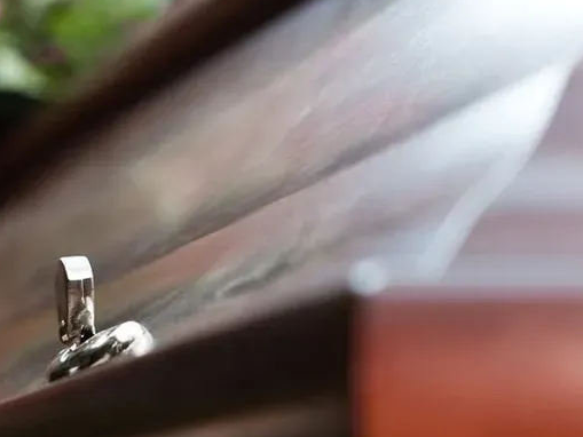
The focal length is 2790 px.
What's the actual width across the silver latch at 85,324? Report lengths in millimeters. 44 mm
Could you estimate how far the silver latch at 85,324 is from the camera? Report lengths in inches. 47.9 in
